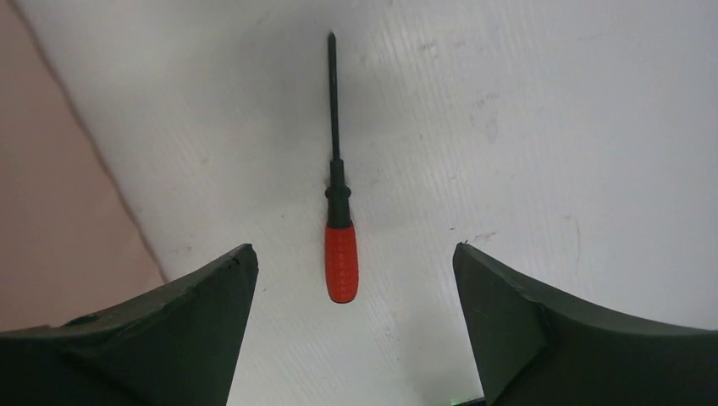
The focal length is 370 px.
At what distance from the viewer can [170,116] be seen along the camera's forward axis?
0.21 metres

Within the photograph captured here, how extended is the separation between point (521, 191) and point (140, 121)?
0.24m

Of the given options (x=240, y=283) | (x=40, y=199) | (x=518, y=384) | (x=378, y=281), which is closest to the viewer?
(x=518, y=384)

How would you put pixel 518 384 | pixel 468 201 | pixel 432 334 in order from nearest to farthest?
pixel 518 384 → pixel 468 201 → pixel 432 334

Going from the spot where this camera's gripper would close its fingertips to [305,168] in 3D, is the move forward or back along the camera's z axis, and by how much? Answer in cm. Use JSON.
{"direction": "forward", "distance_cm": 8.3}

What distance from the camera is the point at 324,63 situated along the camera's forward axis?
207 mm

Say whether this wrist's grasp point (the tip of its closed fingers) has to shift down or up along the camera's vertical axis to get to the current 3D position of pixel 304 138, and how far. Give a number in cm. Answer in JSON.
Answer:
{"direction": "up", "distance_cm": 6.0}

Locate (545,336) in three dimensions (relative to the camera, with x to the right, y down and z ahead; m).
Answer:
(0.039, 0.027, 0.076)

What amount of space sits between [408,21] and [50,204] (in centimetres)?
20.2

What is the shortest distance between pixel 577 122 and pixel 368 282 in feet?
0.58

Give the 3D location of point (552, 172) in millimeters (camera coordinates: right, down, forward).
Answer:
(129, -23, 243)

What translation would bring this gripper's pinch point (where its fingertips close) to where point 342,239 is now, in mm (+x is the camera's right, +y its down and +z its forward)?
(-10, 4, 92)

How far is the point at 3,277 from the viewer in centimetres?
13.7

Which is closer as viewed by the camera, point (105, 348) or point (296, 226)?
point (105, 348)

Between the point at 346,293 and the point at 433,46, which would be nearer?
the point at 433,46

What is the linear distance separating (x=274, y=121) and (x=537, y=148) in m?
0.17

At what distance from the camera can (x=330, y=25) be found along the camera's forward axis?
19.9 centimetres

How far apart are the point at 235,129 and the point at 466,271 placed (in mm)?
159

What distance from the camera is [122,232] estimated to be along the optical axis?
0.22m

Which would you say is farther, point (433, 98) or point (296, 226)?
point (296, 226)

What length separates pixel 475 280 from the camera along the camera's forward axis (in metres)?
0.12

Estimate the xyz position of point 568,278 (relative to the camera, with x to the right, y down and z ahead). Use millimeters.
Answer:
(162, 56, 281)

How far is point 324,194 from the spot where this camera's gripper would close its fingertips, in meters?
0.10

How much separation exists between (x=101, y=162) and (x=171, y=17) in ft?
0.31

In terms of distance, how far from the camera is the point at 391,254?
0.26 m

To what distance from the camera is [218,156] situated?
226 mm

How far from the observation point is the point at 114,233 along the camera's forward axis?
21.2cm
